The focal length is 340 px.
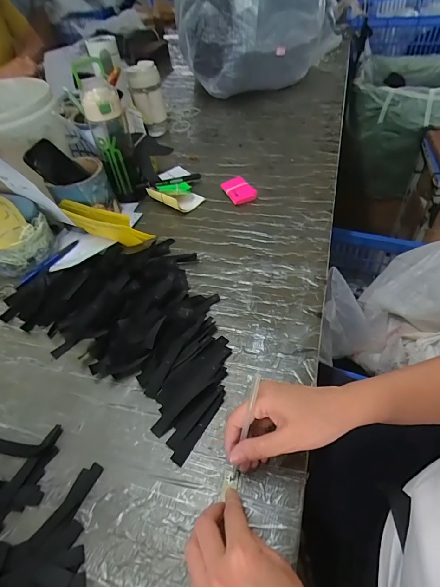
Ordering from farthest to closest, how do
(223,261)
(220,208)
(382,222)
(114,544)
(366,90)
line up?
(382,222) > (366,90) > (220,208) > (223,261) > (114,544)

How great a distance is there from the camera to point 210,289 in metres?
0.54

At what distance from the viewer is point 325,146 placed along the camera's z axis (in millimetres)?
797

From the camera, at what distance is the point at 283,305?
19.83 inches

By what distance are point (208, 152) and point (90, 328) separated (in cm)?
54.1

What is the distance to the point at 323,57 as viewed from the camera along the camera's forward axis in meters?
1.11

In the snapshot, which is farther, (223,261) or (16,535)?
(223,261)

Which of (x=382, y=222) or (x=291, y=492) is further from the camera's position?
(x=382, y=222)

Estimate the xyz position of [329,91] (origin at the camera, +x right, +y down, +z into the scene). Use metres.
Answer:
(0.329, -0.608, 1.036)

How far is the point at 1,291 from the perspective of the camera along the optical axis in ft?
1.90

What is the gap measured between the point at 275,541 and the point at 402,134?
1.42 metres

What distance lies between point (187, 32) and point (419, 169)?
0.98m

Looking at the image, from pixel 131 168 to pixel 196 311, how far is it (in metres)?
0.37

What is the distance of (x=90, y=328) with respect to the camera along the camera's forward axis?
48.4cm

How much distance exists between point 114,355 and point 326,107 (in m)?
0.89

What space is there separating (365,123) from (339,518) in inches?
54.42

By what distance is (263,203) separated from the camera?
26.58 inches

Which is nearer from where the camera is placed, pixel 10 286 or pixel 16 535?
pixel 16 535

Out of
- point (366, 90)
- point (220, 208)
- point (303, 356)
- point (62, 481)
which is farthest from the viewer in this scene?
point (366, 90)

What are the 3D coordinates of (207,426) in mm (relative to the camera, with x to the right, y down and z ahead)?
(-14, 153, 395)

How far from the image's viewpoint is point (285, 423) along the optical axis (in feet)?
1.06

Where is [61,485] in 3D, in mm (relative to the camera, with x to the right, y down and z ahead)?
(-171, 206, 370)

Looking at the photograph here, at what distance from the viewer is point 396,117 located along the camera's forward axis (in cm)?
127.5
